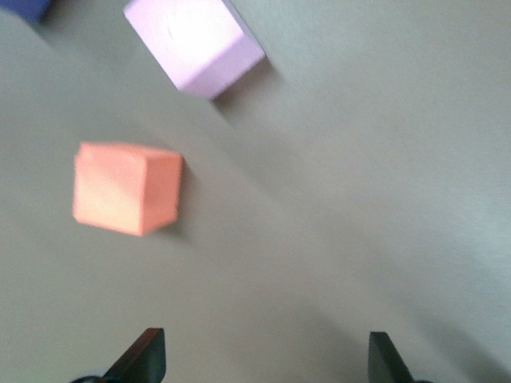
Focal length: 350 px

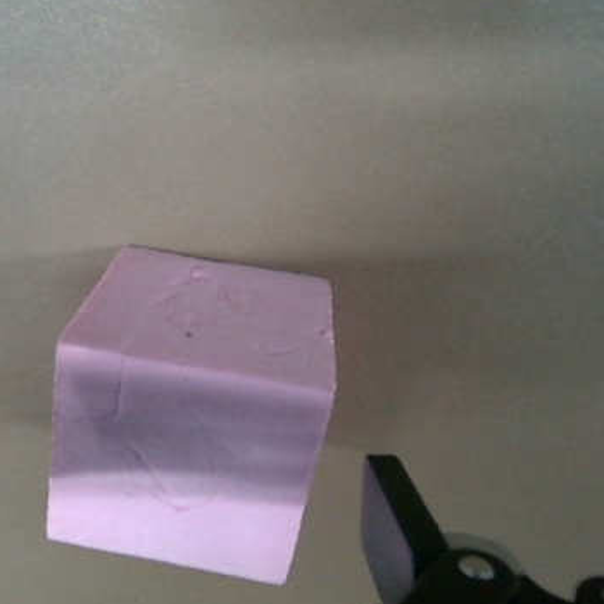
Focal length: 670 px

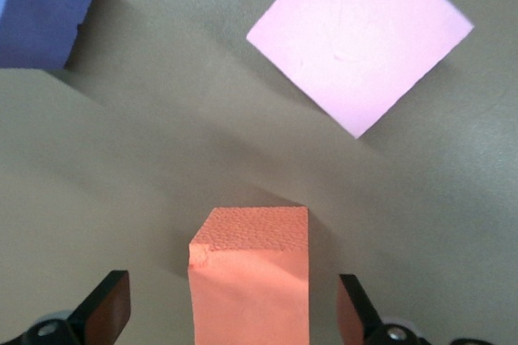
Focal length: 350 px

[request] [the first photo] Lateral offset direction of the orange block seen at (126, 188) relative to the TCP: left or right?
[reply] left
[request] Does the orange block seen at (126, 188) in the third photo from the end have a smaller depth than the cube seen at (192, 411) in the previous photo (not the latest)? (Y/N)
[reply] N
